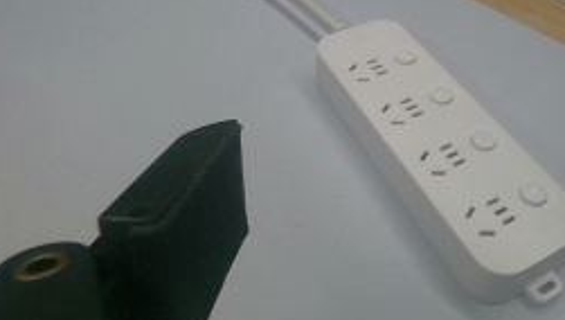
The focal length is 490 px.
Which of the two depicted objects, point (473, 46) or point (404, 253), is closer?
point (404, 253)

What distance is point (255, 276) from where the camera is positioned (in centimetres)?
26.2

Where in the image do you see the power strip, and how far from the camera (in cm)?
(444, 154), 26.2 cm

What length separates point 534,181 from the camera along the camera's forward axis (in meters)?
0.243

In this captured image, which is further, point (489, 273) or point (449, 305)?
point (449, 305)

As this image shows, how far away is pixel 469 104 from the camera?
283 mm

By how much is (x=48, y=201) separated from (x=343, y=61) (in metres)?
0.192

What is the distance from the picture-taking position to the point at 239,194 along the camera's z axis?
0.321 ft

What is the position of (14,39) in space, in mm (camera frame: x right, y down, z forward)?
(-204, -94, 405)

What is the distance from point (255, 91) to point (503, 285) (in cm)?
20.6

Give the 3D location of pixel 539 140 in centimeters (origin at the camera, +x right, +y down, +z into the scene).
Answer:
(16.8, -1.2, 30.0)

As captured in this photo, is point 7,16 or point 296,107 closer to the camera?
point 296,107

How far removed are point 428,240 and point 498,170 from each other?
0.054 meters

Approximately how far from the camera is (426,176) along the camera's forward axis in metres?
0.254

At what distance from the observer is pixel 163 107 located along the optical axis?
345 mm

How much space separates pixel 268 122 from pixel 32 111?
0.159 m

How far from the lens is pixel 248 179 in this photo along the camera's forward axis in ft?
0.987

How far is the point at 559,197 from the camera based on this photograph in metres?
0.237
